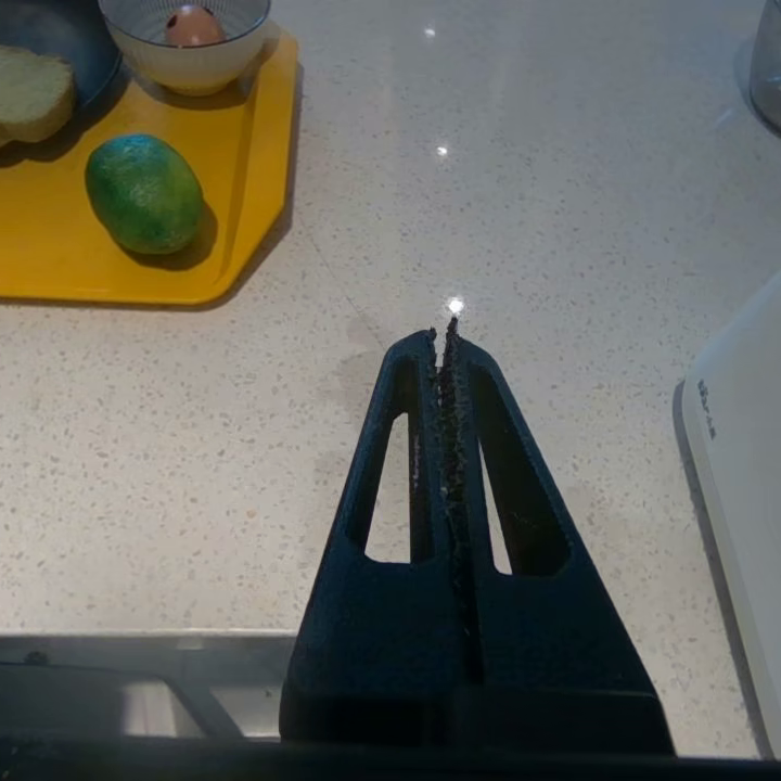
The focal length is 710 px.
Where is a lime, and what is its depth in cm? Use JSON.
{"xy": [141, 180], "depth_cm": 38.9}
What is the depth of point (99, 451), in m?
0.37
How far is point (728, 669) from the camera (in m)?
0.32
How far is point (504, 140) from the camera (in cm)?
49.4
